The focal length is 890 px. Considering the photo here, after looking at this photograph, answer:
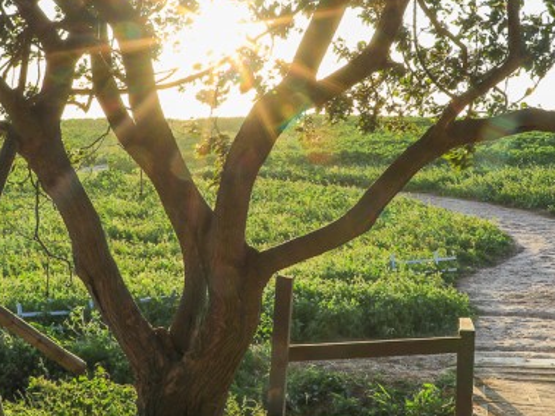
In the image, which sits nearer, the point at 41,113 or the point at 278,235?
the point at 41,113

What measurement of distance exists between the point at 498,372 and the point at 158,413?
4.09 meters

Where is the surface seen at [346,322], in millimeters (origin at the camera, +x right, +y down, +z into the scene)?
(1237, 2021, 16039)

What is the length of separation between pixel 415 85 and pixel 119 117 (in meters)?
3.23

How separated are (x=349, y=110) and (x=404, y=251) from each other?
42.7 ft

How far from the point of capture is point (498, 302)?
18673 millimetres

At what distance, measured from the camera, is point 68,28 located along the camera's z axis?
832 cm

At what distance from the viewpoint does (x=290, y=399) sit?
471 inches

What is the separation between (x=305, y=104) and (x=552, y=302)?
1218cm

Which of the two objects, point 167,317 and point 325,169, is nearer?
point 167,317

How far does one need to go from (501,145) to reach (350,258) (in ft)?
79.5

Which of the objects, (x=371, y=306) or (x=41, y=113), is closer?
(x=41, y=113)

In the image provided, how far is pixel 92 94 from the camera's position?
8505mm

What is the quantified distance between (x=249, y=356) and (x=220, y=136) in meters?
4.78

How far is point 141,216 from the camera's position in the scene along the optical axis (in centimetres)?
2742

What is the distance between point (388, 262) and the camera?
20.6 metres

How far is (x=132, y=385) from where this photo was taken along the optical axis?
11.2 m

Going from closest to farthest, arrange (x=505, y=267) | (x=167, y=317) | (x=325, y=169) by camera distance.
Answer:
(x=167, y=317), (x=505, y=267), (x=325, y=169)

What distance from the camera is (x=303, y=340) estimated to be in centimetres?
1536

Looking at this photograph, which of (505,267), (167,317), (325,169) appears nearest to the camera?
(167,317)

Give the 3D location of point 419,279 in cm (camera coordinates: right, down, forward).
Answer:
(308, 151, 1932)

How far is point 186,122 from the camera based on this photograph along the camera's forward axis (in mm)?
11402

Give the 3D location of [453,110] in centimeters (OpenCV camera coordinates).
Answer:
(158, -88, 792)
